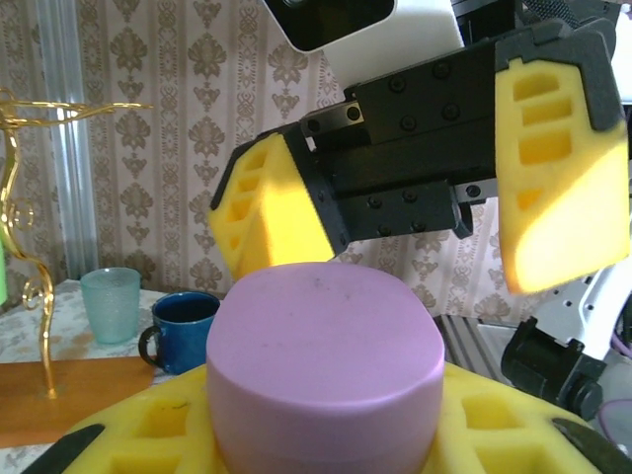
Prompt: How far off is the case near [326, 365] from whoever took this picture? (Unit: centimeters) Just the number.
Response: 5.3

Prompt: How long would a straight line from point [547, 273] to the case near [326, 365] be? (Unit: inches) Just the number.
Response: 2.2

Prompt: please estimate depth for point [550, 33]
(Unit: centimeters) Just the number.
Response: 10.8

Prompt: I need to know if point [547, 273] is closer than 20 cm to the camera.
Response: yes

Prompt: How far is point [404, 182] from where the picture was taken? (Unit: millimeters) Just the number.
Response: 163

